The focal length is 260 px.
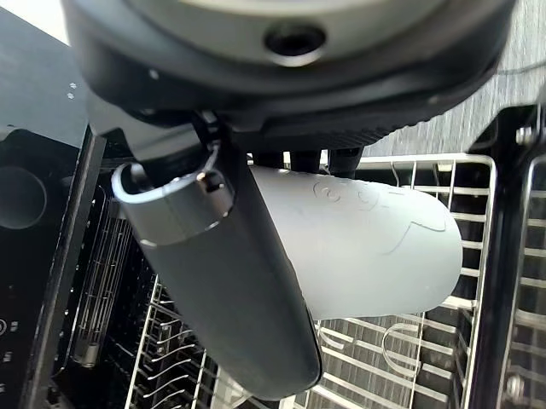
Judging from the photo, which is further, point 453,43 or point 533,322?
point 533,322

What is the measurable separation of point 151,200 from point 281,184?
6.0 centimetres

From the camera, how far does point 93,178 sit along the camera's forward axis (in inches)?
9.00

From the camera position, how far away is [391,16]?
4.2 cm

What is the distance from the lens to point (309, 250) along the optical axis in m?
0.098

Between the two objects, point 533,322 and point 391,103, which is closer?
point 391,103

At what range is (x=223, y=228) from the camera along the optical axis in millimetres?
62

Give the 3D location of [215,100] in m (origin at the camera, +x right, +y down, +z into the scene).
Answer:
(-0.011, -0.022, 0.052)

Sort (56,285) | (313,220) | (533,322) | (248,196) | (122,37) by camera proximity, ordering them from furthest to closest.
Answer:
(56,285) → (533,322) → (313,220) → (248,196) → (122,37)

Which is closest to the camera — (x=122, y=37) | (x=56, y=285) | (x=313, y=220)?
(x=122, y=37)

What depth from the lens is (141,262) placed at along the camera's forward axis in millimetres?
568

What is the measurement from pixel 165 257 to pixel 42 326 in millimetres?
269

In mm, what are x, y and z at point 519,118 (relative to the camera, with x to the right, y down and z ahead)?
(155, -58, 160)

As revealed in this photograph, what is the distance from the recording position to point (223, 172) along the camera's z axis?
60 mm

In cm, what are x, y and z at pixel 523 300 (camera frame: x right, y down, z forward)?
(16.1, 5.7, 16.3)

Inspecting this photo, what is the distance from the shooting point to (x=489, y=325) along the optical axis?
181 millimetres

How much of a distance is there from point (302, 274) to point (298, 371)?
0.035 meters

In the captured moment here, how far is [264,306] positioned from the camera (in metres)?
0.077

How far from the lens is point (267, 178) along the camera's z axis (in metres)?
0.107

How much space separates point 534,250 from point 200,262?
205mm

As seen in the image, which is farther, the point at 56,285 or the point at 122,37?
the point at 56,285

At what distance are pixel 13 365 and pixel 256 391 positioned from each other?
0.893 feet
